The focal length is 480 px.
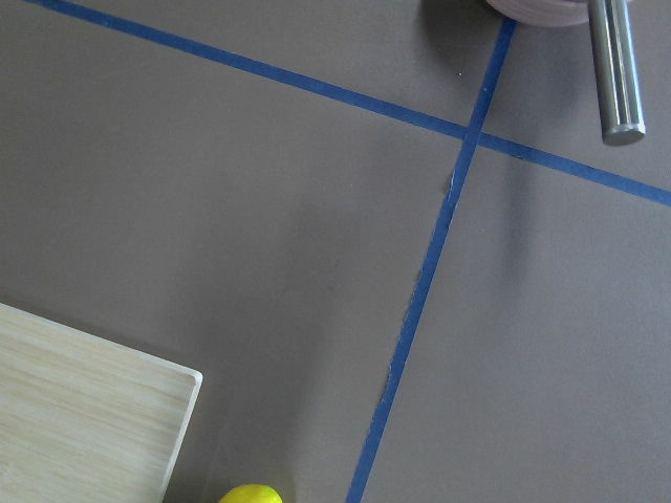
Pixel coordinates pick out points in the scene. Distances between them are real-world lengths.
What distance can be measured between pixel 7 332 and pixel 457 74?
1.257 ft

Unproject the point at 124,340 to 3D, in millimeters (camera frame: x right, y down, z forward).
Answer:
(-156, 67, 358)

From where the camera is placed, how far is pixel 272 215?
0.362 metres

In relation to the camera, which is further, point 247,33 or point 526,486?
point 247,33

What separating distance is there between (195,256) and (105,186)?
3.46 inches

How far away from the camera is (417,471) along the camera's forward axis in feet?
1.136

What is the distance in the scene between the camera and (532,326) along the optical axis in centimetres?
35.2

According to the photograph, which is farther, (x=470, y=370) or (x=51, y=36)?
(x=51, y=36)

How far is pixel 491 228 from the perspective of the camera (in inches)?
14.09

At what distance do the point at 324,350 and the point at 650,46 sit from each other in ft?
1.105

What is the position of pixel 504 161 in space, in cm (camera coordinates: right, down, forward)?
(12.6, -6.6, 36.1)

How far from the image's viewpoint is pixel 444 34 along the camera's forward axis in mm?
369

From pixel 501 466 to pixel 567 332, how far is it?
10.8 centimetres

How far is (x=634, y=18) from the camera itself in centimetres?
36.7

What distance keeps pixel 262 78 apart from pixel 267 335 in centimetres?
19.5

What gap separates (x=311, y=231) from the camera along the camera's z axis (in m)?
0.360

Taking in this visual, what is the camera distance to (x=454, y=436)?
0.348 m

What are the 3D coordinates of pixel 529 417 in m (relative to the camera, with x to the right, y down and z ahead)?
(0.140, 0.121, 0.348)

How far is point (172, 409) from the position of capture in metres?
0.344

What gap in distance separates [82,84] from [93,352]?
0.204 m
